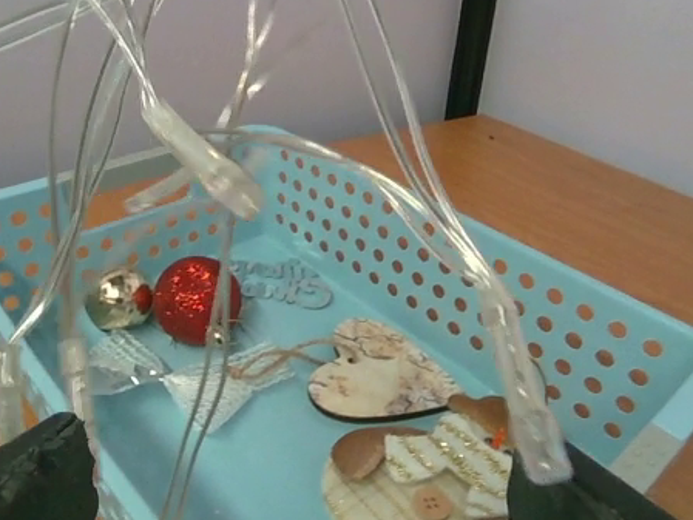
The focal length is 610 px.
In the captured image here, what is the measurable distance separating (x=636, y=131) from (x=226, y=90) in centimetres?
41.1

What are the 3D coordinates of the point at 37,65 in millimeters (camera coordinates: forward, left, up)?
(475, 256, 161)

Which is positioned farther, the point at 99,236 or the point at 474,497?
the point at 99,236

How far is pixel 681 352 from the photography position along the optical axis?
248 mm

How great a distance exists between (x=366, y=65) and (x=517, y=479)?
0.62 meters

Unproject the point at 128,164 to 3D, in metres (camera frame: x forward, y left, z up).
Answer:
(0.334, 0.124, 0.055)

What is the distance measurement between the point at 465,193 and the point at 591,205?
0.356ft

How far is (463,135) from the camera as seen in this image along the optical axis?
67.0 centimetres

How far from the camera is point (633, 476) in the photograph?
0.18 meters

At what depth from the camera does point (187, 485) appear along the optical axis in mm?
253

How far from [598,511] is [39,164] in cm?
54.6

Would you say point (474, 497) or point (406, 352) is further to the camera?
point (406, 352)

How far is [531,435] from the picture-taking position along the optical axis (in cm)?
9.1

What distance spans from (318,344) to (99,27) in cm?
34.7

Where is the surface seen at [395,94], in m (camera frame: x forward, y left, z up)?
(0.712, -0.057, 0.194)

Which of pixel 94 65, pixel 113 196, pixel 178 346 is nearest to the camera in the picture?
pixel 178 346

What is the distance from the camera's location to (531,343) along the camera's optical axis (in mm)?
300

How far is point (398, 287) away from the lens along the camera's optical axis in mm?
354

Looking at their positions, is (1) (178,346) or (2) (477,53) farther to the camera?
(2) (477,53)

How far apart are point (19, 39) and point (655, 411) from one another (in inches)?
19.57

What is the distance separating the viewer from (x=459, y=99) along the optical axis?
76.7 cm

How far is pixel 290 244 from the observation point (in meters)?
0.41

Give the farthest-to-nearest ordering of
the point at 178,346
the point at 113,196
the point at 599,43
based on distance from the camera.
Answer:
1. the point at 599,43
2. the point at 113,196
3. the point at 178,346
